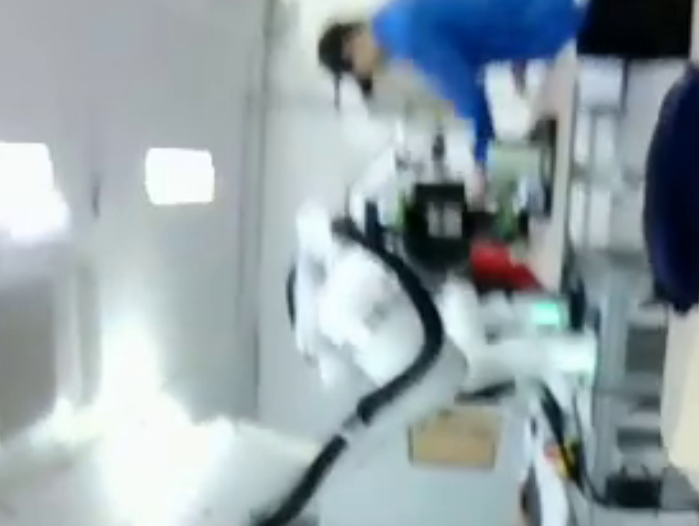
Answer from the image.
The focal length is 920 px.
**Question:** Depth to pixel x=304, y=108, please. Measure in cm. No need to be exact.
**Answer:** Approximately 624 cm.

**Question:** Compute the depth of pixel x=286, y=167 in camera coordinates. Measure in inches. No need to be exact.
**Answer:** Estimated at 247 in.

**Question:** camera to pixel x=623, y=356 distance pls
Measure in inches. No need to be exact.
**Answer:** 85 in, roughly.

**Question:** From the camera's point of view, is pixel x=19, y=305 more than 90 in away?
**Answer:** Yes.

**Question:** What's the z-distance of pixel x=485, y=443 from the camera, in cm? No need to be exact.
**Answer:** About 327 cm.

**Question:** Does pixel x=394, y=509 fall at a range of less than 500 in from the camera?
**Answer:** Yes.

